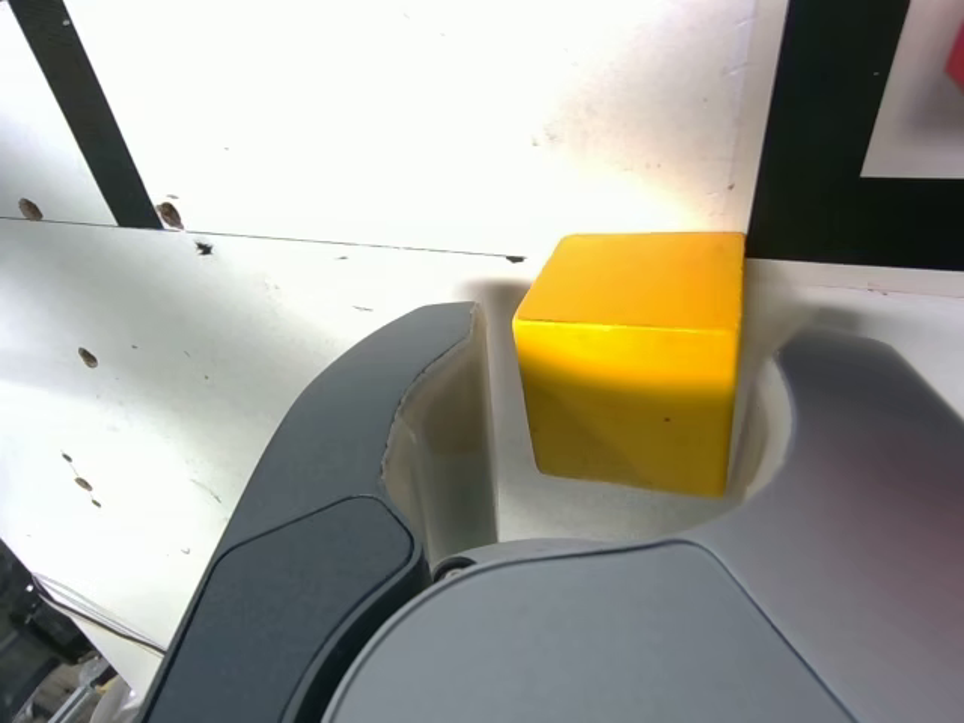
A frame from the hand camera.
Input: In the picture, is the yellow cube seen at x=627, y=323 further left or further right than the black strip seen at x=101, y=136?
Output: right
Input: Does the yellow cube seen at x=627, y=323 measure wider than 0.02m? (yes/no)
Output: Yes
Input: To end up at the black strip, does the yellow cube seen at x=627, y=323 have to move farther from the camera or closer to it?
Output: farther
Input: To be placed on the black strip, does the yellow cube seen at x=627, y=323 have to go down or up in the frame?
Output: up
